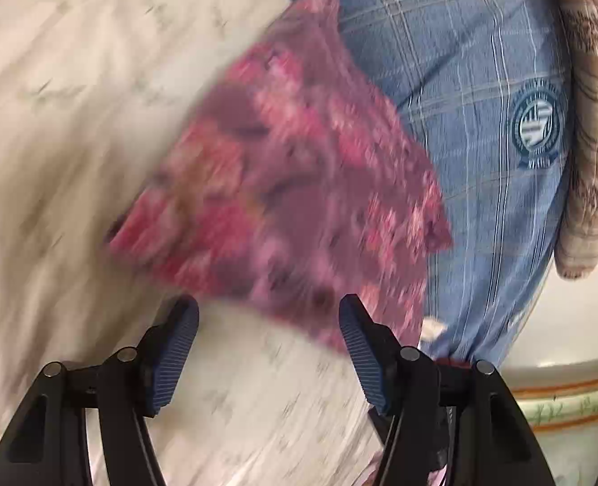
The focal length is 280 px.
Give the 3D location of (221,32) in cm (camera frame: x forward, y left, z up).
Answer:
(12.0, 4.1, 12.0)

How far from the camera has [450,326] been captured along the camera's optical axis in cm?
61.6

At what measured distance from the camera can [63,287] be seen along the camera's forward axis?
2.56 inches

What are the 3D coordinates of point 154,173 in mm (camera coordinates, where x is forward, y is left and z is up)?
(94, 56, 27)

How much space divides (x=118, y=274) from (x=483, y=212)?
51.2 centimetres

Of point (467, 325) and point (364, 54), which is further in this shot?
point (467, 325)

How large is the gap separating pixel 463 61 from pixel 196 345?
397 mm

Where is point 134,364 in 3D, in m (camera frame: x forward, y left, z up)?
(0.065, 0.047, -0.037)

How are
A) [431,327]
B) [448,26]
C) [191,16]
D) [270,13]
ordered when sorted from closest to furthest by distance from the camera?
[191,16]
[270,13]
[448,26]
[431,327]

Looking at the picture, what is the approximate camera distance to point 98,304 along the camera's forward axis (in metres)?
0.075

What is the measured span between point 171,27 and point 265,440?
0.822 ft

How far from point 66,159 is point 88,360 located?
7.0 centimetres

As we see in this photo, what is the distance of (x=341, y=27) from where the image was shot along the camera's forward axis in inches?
9.55

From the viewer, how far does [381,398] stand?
0.070 m

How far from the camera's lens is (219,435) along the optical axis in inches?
4.72

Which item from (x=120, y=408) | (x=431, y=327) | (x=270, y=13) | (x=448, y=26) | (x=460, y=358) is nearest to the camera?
(x=120, y=408)

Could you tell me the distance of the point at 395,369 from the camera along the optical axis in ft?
0.246

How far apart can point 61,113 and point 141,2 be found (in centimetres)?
7.3

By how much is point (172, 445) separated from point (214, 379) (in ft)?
0.140

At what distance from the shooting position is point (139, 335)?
89mm

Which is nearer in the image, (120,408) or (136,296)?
(120,408)

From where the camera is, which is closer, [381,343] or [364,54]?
[381,343]

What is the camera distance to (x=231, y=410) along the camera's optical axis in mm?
127
